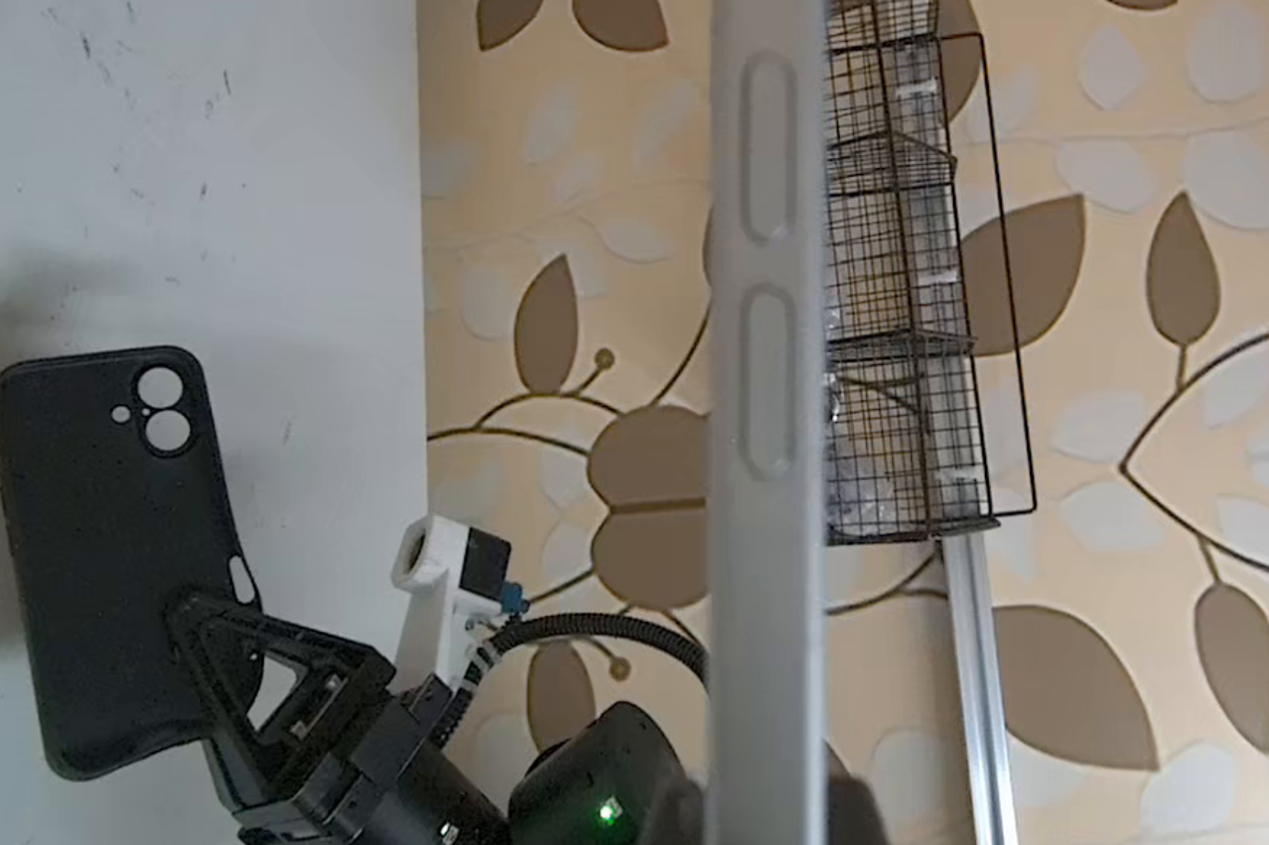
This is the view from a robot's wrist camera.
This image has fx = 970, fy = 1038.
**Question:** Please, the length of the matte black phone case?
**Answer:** around 156 millimeters

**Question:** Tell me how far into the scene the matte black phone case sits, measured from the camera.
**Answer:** around 408 millimeters

